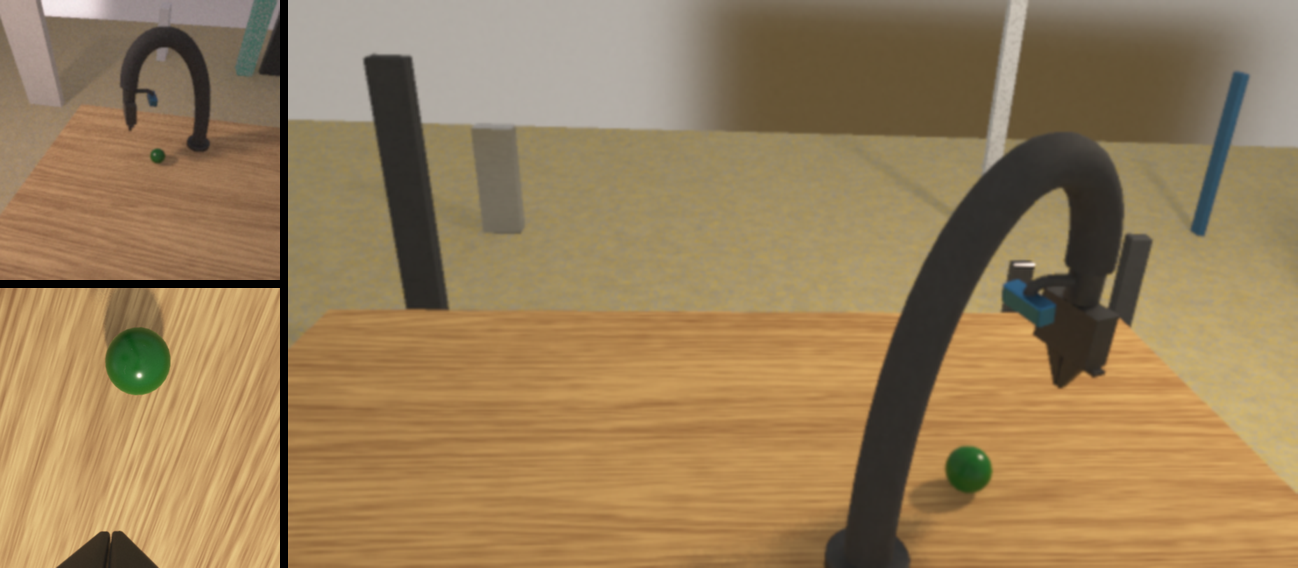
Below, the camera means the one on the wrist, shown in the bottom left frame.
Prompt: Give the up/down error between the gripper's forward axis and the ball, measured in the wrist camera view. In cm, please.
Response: 9 centimeters up

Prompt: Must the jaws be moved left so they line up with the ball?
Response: Nope

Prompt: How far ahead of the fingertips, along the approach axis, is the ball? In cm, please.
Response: 8 centimeters

